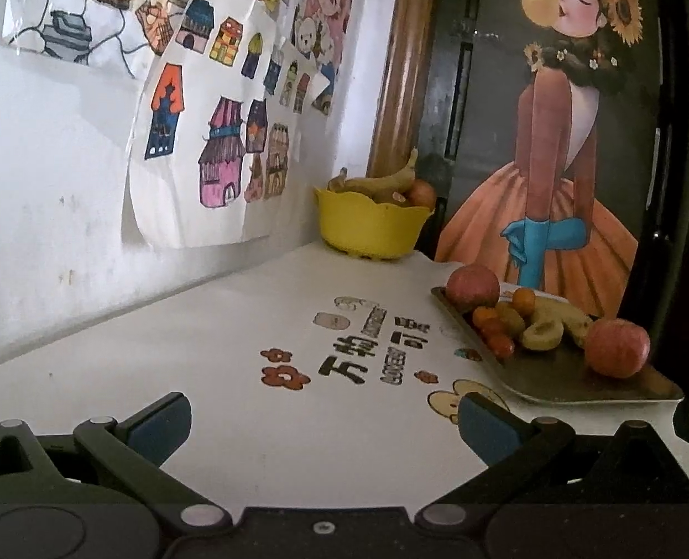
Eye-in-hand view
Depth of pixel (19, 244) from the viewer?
In camera coordinates, pixel (19, 244) has a depth of 18.6 cm.
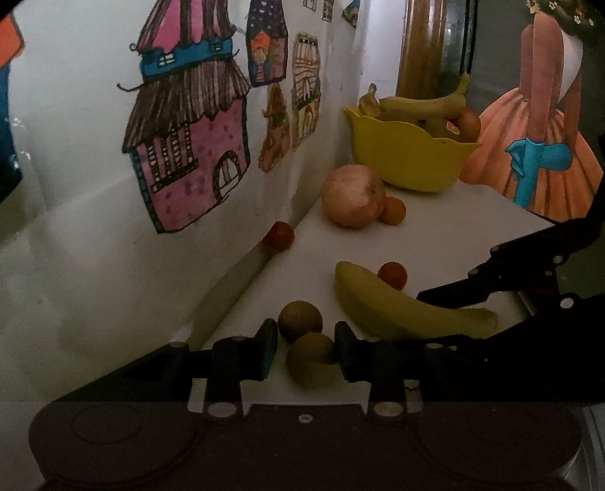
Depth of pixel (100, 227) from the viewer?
In camera coordinates, pixel (100, 227) has a depth of 7.9 cm.
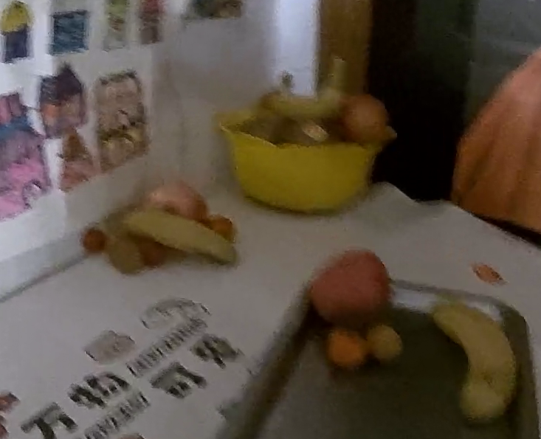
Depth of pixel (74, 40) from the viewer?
In camera coordinates, pixel (74, 40) has a depth of 48.8 cm.
